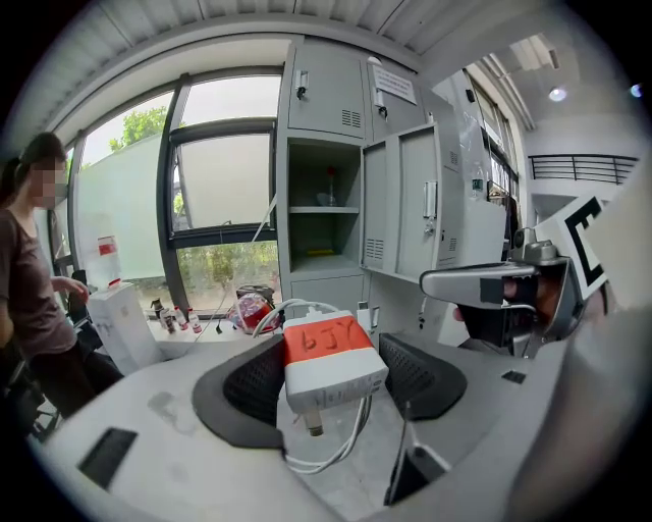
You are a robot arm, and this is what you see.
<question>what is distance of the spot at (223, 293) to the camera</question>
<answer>Approx. 1.11 m</answer>
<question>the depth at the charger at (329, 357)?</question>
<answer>Approx. 0.07 m</answer>
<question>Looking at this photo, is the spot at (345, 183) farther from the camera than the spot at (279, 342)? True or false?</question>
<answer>True</answer>
